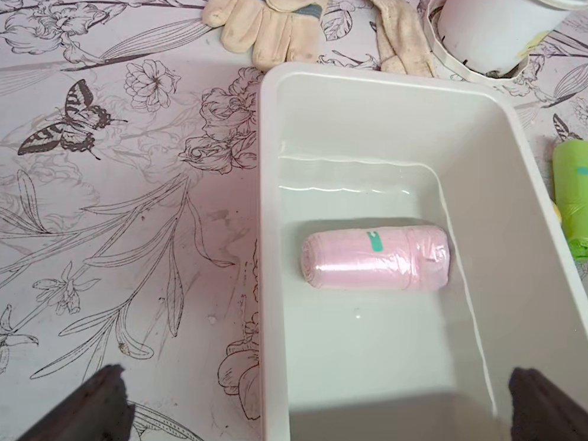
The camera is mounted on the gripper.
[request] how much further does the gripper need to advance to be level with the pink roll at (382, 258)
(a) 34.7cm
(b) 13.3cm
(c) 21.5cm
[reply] c
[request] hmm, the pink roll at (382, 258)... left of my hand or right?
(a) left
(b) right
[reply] b
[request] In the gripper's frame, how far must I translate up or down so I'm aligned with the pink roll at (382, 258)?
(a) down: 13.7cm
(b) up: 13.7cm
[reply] a
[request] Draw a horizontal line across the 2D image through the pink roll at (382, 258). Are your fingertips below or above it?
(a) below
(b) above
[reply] a
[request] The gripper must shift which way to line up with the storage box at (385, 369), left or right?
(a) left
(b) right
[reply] b
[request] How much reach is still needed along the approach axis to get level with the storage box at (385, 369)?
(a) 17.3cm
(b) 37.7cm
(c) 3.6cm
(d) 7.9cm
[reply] a
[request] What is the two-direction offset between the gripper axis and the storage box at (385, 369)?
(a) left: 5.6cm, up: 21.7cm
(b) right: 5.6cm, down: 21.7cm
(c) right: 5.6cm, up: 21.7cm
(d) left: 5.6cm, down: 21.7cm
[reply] b
